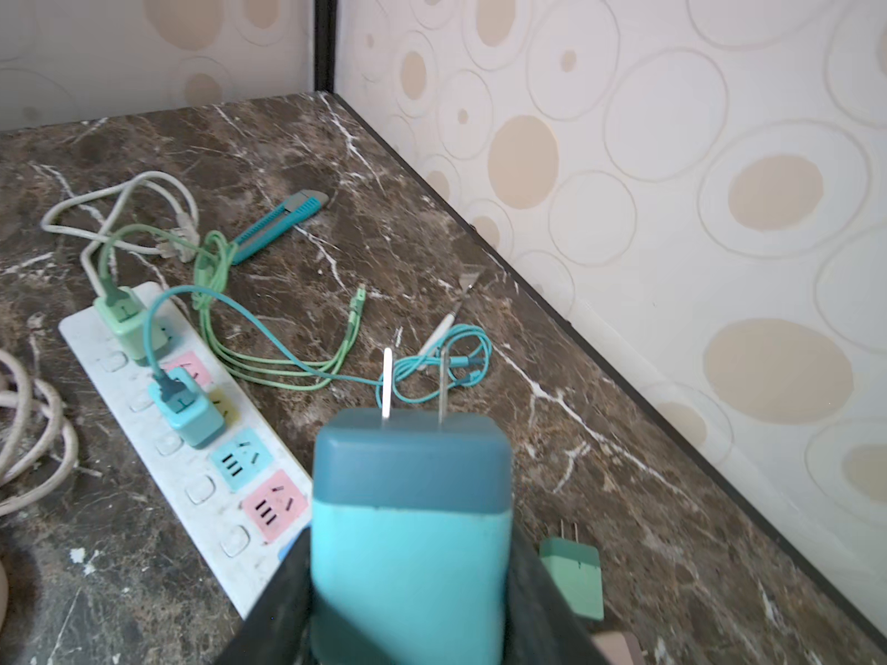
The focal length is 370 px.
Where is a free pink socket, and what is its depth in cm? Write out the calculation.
Pixel: (277, 502)
Opposite edges: (260, 486), (290, 525)
Size in the image = √((290 - 260)² + (525 - 486)²) = 49 px
Physical size ≈ 3.4 cm
Depth = focal length × physical size / size in the image = 370 × 3.4 / 49 = 25.7 cm
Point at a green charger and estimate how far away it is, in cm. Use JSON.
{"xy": [569, 559], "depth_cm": 28.8}
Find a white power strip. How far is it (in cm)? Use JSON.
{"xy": [240, 532], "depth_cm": 25.0}
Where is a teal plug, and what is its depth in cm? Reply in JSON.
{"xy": [184, 405], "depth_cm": 24.0}
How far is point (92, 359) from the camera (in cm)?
29.3
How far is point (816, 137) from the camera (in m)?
0.282
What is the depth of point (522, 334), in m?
0.445
